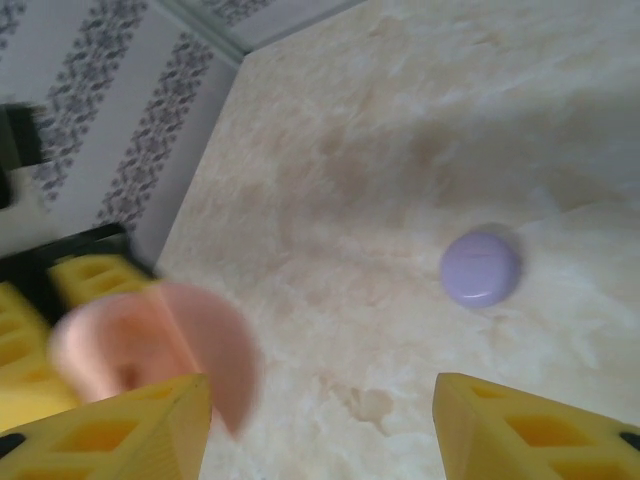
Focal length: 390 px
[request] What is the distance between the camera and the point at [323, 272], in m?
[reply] Roughly 0.373 m.
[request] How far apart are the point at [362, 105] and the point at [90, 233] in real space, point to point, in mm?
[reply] I get 320 mm.
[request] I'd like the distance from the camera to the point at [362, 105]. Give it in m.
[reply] About 0.420 m from the camera.
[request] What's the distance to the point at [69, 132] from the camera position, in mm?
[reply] 633 mm.
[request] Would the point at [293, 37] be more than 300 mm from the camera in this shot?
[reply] Yes
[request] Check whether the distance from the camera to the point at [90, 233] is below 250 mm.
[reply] Yes
